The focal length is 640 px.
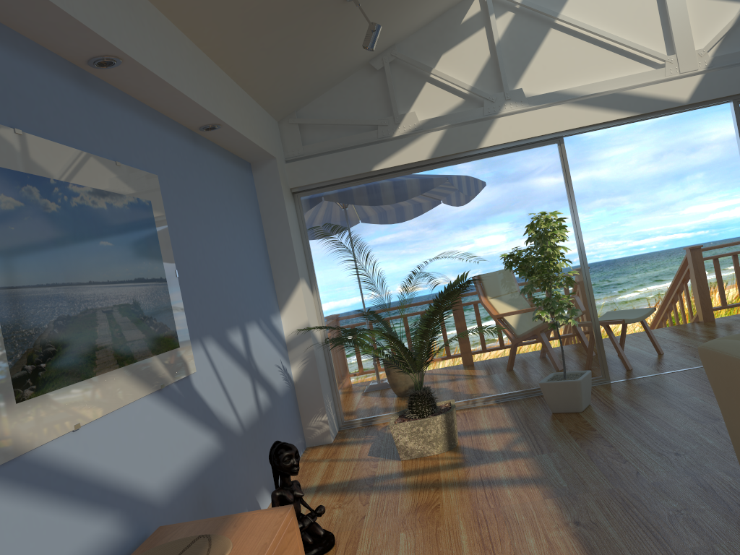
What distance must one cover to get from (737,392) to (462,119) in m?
3.14

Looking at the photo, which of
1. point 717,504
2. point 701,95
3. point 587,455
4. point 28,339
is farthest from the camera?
point 701,95

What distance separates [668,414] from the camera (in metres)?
3.95

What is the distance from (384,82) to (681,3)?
91.8 inches

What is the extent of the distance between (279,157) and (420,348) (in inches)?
75.4

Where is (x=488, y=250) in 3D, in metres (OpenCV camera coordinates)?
(0.95, -0.22, 5.14)

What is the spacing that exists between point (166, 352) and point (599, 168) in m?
10.2

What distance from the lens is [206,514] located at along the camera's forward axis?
2.82 metres

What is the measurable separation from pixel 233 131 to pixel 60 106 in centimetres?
162

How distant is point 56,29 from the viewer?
83.5 inches

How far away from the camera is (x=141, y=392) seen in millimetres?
2431

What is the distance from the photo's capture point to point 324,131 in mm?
5206

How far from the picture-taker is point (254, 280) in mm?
4321

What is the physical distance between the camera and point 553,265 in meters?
4.45

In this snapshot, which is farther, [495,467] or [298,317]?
[298,317]

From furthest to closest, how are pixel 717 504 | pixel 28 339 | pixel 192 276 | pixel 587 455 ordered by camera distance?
pixel 587 455
pixel 192 276
pixel 717 504
pixel 28 339

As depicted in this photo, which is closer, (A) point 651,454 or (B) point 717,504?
(B) point 717,504

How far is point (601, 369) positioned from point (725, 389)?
8.12 ft

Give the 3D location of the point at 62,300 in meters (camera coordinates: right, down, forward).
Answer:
(-0.97, 0.07, 2.03)

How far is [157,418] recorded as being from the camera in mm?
2540

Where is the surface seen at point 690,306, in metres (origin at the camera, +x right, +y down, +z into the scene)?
(3.65, 0.32, 7.29)

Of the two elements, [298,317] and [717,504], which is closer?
[717,504]

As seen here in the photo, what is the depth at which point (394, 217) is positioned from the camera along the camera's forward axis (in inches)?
205
